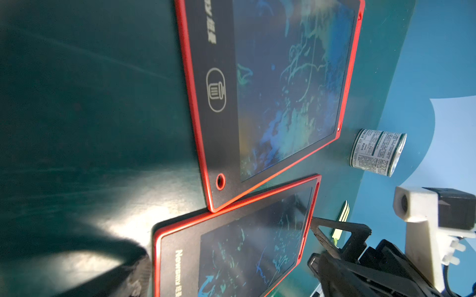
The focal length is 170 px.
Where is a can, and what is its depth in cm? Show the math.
Location: (377, 152)
Endpoints: (371, 171), (382, 131)
Size in pixels = sqrt((382 - 371)^2 + (171 - 131)^2) = 41 px
True size: about 6.8 cm
Distance from the camera = focal length * true size / size in pixels = 170 * 6.8 / 41 = 28.2 cm
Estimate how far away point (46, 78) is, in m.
0.053
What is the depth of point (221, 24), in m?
0.085
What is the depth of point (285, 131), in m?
0.149
